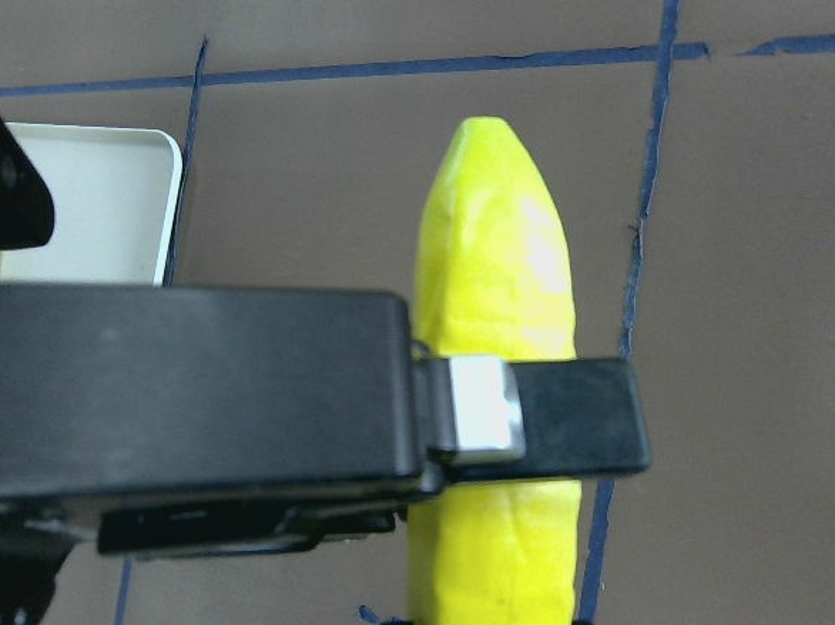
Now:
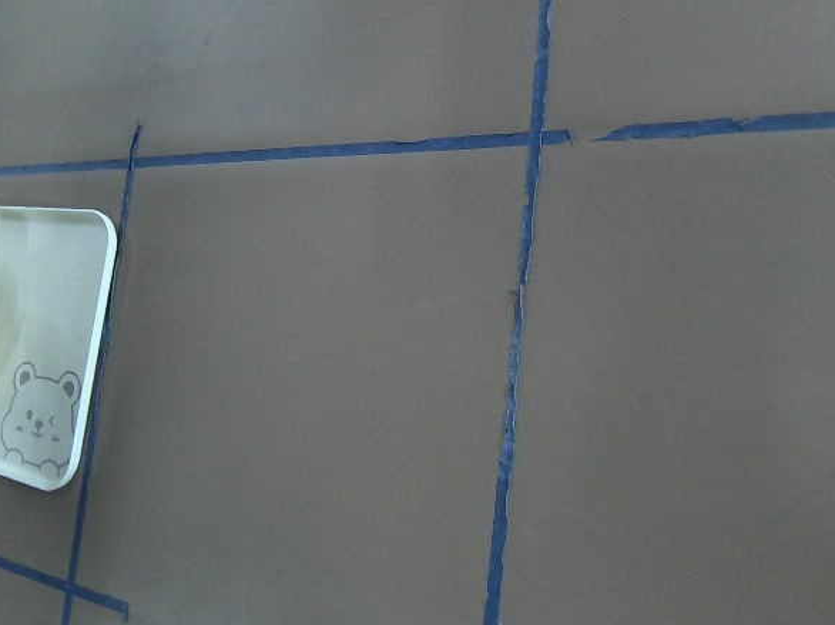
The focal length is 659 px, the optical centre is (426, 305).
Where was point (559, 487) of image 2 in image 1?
[676, 441]
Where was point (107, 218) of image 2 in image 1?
[171, 138]
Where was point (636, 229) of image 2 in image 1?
[783, 157]
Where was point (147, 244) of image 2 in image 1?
[215, 167]
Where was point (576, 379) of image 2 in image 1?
[702, 323]
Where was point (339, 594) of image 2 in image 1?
hidden
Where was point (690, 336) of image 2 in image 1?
out of view
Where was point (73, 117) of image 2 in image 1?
[134, 30]
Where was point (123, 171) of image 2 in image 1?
[188, 89]
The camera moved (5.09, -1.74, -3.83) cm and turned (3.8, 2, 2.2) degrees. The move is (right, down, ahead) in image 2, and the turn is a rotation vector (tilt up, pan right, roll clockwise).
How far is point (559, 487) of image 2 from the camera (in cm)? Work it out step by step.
Match in image 1: (676, 441)
Lens distortion: small
With the camera's turn undone = (676, 441) rotated by (-3.8, -2, -2.2) degrees = (660, 476)
Shift in x = 660 − 559 = 101 px
Pixels from centre = 660 − 426 = 234 px
Depth = (focal length × move right − pixels from centre × move ahead) / shift = (659 × 5.09 − 234 × (-3.83)) / 101 = (3354.31 − (-896.22)) / 101 = 4250.53 / 101 = 42.1 cm
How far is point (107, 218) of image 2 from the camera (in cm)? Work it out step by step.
Match in image 1: (171, 138)
Lens distortion: small
With the camera's turn undone = (171, 138) rotated by (-3.8, -2, -2.2) degrees = (143, 192)
Shift in x = 143 − 107 = 36 px
Pixels from centre = 143 − 426 = -283 px
Depth = (focal length × move right − pixels from centre × move ahead) / shift = (659 × 5.09 − (-283) × (-3.83)) / 36 = (3354.31 − 1083.89) / 36 = 2270.42 / 36 = 63.1 cm
